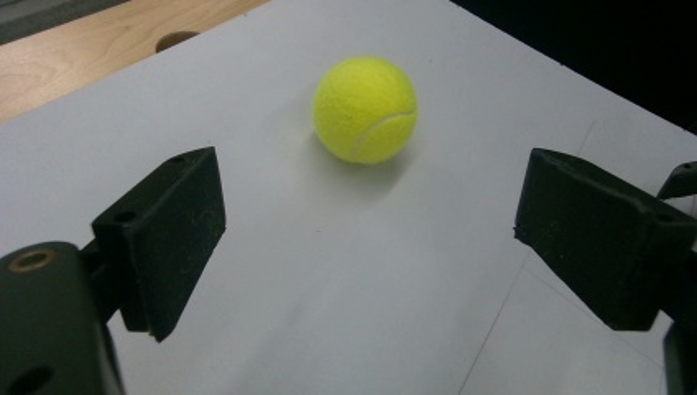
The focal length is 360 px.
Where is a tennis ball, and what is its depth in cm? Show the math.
Pixel: (364, 106)
Opposite edges: (364, 56), (364, 163)
Apparent size = 163 − 56 = 107 px
Actual size ≈ 6.3 cm
Distance = focal length × actual size / apparent size = 360 × 6.3 / 107 = 21.2 cm
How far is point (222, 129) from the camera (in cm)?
24.0
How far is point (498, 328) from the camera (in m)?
0.20
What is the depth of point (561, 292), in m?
0.22
